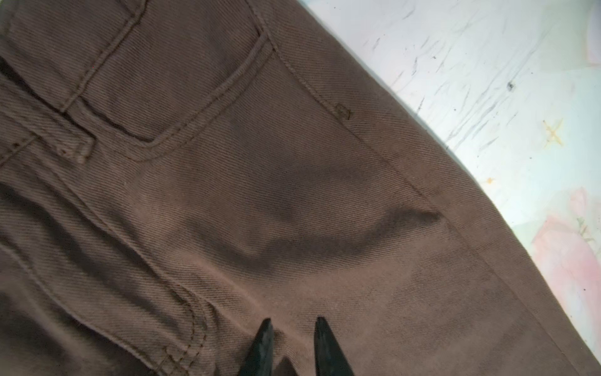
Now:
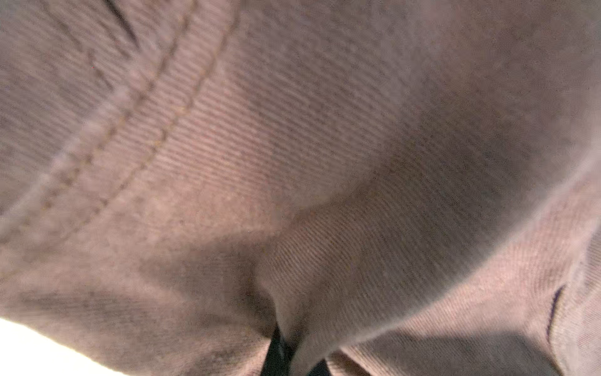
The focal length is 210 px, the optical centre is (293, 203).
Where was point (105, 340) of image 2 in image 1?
out of view
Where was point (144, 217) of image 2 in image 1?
out of view
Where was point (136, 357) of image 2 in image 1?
out of view
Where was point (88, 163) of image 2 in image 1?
out of view
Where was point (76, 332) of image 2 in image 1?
out of view
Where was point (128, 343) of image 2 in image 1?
out of view
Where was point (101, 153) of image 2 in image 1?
out of view
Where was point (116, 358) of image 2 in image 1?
out of view
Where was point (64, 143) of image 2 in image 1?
out of view
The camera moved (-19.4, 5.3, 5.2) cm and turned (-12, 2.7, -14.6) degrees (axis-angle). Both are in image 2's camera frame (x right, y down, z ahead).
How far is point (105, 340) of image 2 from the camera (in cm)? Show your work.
Match in image 1: out of view, so can't triangulate
Depth by eye: about 7.2 cm
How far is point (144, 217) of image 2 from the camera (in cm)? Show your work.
Match in image 1: out of view, so can't triangulate
Depth by eye: about 5.7 cm
